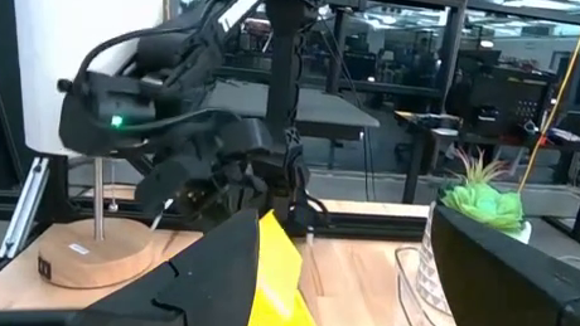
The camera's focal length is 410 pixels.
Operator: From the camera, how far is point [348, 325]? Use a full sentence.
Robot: From the viewpoint of this photo, point [348, 325] is 51 centimeters away.
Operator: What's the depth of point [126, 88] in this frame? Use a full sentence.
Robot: Point [126, 88] is at a depth of 36 centimeters.
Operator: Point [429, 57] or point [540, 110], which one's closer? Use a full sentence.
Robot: Of point [540, 110] and point [429, 57], nearest the camera position is point [540, 110].
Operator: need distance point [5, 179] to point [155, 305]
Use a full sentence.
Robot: The 3D distance between point [5, 179] and point [155, 305] comes to 358 centimeters.
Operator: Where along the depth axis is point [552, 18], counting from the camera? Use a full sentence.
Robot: The distance between the lens and point [552, 18] is 380 centimeters.
